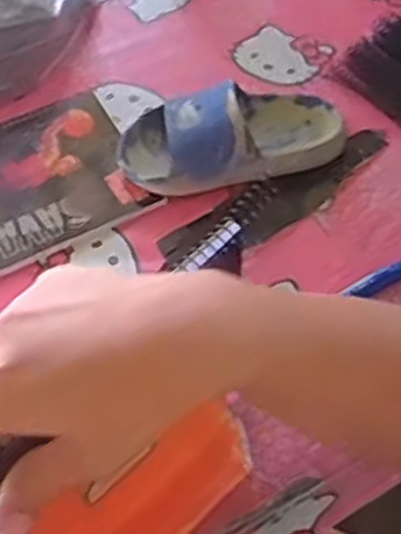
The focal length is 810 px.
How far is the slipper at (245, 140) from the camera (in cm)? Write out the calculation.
Edge pixels: (117, 160), (340, 113)
Actual size parallel to the image plane ≈ 17.8 cm
Size in the image = sqrt((340 - 117)^2 + (160 - 113)^2) = 228 px
Distance = focal length * actual size / size in the image = 810 * 17.8 / 228 = 63.2 cm
